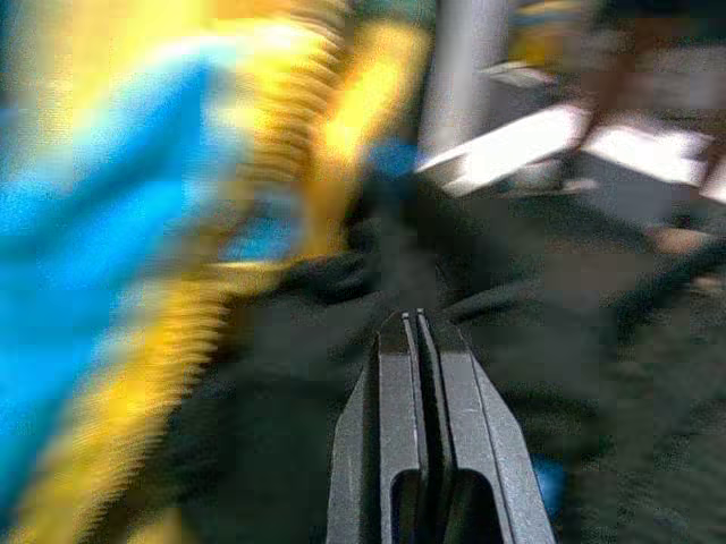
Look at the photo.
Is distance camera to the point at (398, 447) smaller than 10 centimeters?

Yep.

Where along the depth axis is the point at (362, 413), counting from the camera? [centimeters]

About 7.6 centimeters from the camera.

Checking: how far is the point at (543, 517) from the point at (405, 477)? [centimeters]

I'd say 2.1 centimeters.

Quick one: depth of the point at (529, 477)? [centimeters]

Approximately 7.0 centimeters.

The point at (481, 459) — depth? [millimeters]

The point at (481, 459) sits about 69 millimeters away.

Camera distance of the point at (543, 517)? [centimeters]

That's 6.6 centimeters.

